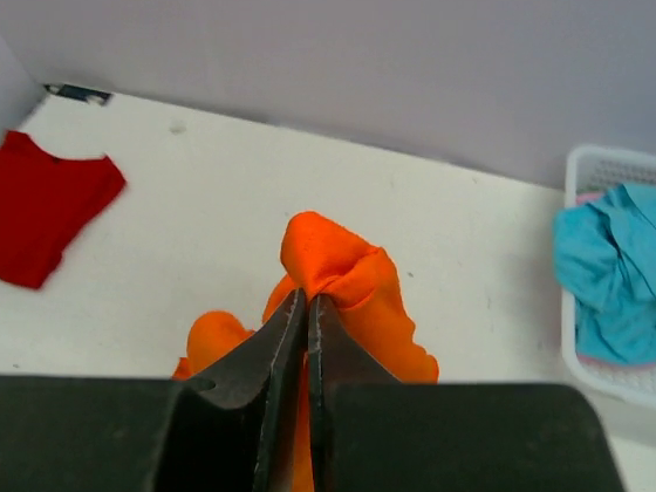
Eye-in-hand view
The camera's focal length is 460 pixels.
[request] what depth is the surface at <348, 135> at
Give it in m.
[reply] About 0.772 metres.
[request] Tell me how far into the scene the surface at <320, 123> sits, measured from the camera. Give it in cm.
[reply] About 76.7 centimetres from the camera.
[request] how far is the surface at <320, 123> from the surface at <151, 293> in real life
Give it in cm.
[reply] Approximately 38.0 centimetres.
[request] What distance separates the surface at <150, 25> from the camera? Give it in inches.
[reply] That's 27.3 inches.
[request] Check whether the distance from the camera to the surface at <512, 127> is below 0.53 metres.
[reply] No.
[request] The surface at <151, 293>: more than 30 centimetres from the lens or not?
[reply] Yes.
